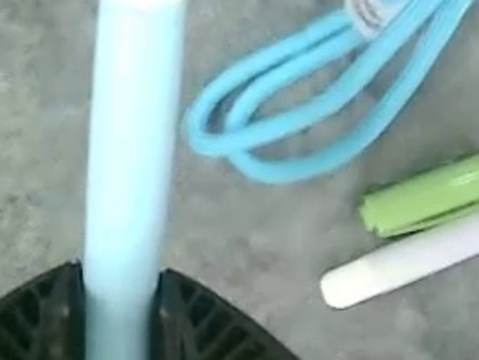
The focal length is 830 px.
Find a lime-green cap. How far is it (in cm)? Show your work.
Location: (446, 191)
Opposite edges: (427, 173), (445, 220)
Size in pixels = sqrt((445 - 427)^2 + (220 - 173)^2) = 50 px
Actual size ≈ 1.5 cm
Depth = focal length * actual size / size in pixels = 830 * 1.5 / 50 = 24.9 cm
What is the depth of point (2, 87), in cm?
22.1
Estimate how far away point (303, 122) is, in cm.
22.3
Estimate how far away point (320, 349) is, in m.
0.253
